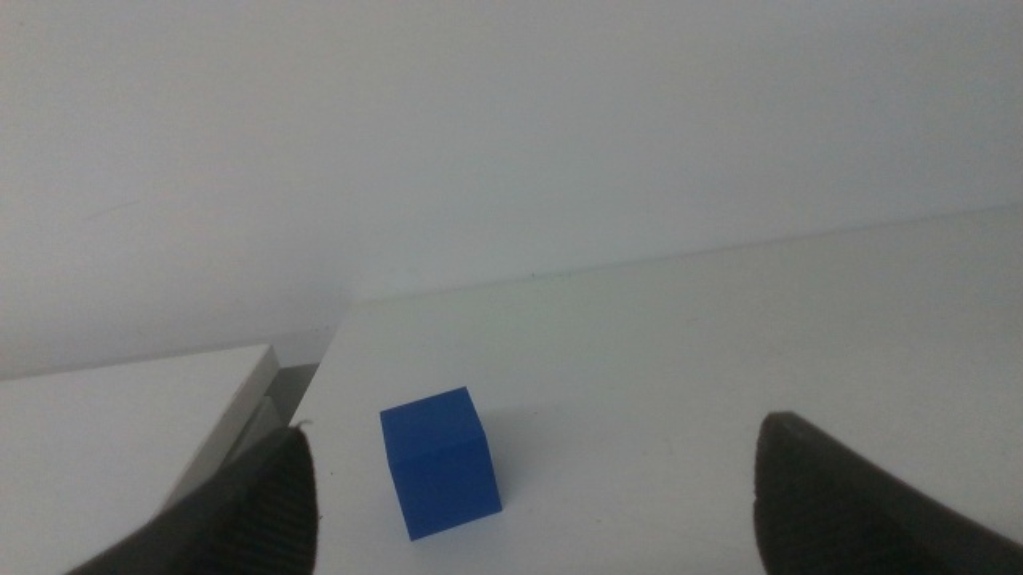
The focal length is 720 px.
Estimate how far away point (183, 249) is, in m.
0.645
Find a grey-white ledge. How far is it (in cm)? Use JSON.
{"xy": [242, 422], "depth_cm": 55.3}
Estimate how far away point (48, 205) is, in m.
0.628
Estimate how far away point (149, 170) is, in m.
0.612
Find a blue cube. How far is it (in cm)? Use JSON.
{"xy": [440, 460], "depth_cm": 35.9}
